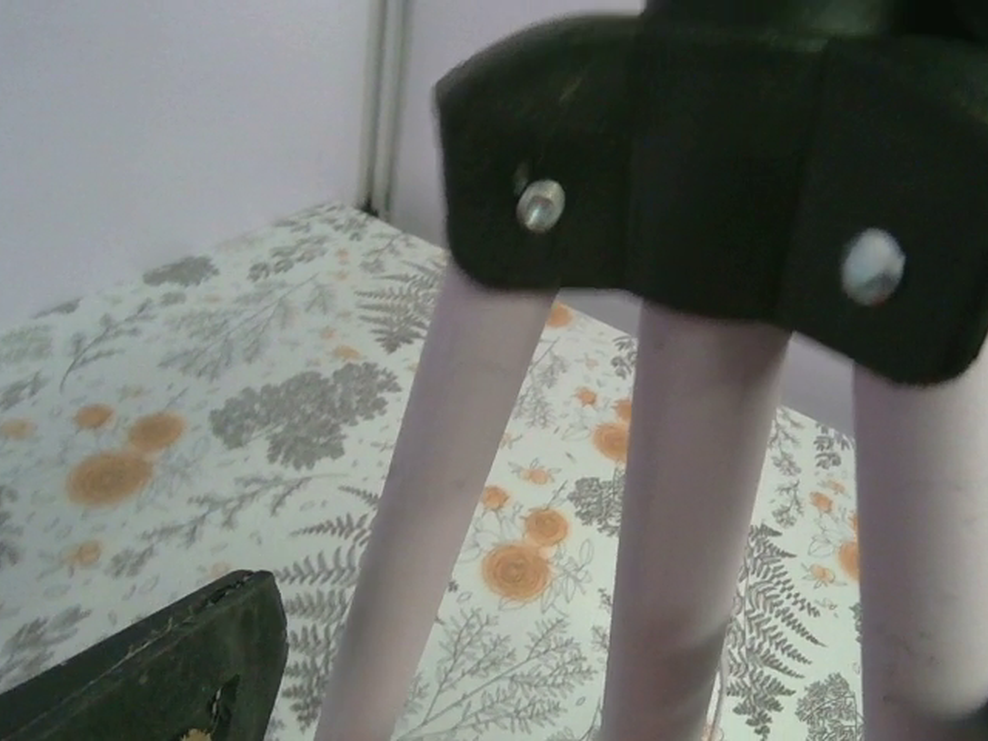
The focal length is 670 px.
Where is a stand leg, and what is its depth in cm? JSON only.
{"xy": [483, 335], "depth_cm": 7.8}
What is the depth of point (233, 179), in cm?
57.0
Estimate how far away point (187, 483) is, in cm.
38.7
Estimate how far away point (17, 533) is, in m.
0.340
